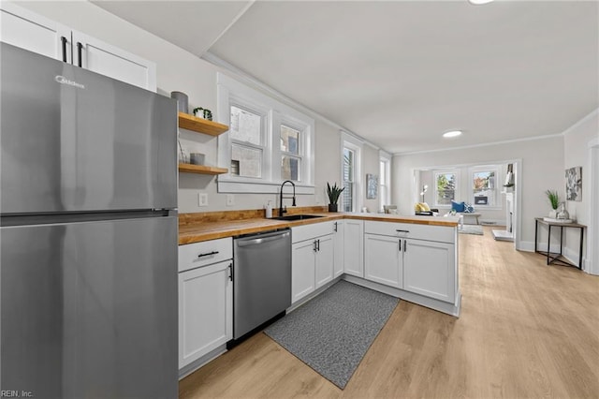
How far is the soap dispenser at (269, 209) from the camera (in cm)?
261.5
